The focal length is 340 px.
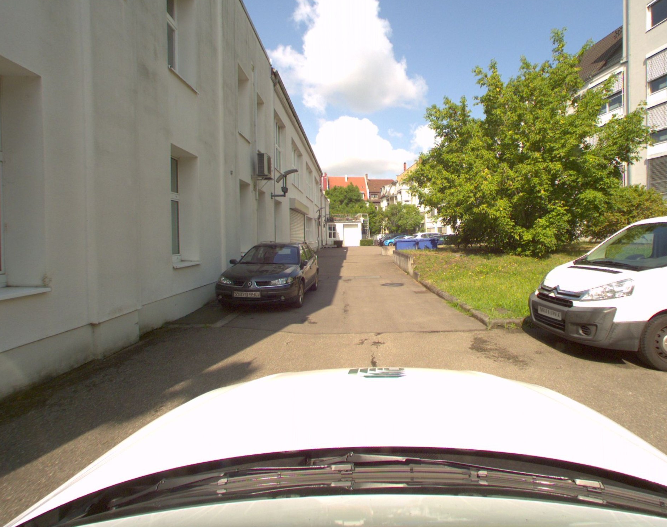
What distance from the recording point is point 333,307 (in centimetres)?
803

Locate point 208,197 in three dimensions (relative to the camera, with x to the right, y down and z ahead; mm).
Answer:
(-2887, -1569, 8436)

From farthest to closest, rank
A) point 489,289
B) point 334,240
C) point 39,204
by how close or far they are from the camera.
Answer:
point 334,240 > point 489,289 > point 39,204

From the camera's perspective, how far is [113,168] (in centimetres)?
505

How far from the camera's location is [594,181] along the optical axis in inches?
403

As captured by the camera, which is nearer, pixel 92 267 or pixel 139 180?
pixel 92 267

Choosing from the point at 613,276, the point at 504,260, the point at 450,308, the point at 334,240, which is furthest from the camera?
the point at 334,240

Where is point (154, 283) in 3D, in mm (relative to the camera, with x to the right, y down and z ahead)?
(-2826, 293, 5934)

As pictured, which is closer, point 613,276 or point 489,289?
point 613,276

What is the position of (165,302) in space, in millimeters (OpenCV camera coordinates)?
(-2846, 649, 6399)

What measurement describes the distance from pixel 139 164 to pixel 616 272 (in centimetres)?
691

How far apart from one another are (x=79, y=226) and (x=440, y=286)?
8240 millimetres

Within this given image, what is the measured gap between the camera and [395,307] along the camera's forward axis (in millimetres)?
7778

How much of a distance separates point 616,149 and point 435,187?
6941 millimetres

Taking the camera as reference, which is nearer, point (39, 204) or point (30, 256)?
point (30, 256)

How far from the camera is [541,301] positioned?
4.72 meters

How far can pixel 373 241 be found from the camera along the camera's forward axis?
54151mm

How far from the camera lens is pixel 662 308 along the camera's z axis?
4014 mm

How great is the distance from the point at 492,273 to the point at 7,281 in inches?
420

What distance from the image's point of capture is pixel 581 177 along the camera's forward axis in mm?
10869

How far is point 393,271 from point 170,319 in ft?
35.4

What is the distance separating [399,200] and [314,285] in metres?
69.2

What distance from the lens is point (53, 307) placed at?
13.7 feet
